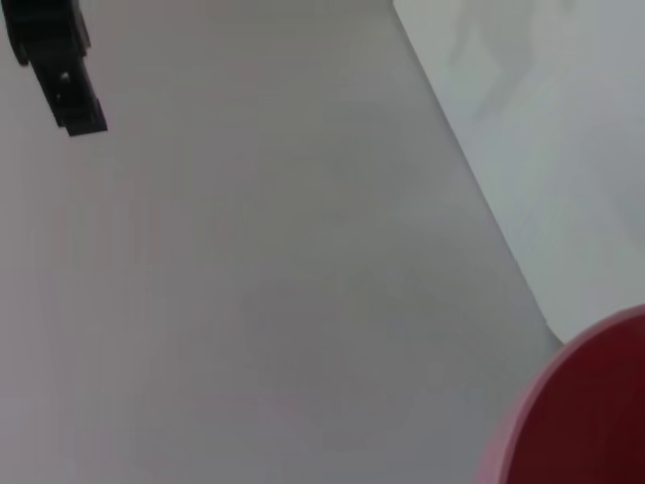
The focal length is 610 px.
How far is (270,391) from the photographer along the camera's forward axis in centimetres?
44.1

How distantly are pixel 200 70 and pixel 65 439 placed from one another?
0.347 m

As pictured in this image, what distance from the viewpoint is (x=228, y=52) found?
0.603 metres

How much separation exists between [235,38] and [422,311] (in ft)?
1.083

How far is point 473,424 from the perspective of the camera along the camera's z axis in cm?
44.8

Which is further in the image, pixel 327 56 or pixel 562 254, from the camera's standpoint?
pixel 327 56

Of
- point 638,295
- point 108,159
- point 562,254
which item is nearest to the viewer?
point 638,295

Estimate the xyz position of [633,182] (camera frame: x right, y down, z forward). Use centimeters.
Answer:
(19.0, -3.7, 37.1)

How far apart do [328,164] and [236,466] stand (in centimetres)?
26.8

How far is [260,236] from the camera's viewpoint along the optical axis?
19.97 inches

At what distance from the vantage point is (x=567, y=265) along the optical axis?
0.449 m

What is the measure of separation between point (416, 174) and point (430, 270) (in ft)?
0.322

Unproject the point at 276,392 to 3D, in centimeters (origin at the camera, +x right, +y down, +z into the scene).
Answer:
(-2.8, 10.6, 44.1)

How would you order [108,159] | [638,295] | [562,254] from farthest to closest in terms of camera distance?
[108,159] > [562,254] > [638,295]

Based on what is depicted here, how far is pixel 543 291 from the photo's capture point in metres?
0.486

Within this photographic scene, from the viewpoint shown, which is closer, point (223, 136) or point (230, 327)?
point (230, 327)

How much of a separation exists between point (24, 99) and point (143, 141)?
115 mm

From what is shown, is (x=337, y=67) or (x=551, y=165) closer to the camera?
(x=551, y=165)

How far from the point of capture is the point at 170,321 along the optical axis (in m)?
0.466

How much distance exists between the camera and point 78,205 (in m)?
0.506

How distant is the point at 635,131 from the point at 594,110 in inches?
1.48

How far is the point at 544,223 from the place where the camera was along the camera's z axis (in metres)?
0.468

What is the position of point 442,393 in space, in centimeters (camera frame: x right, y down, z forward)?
(9.4, 11.0, 45.6)
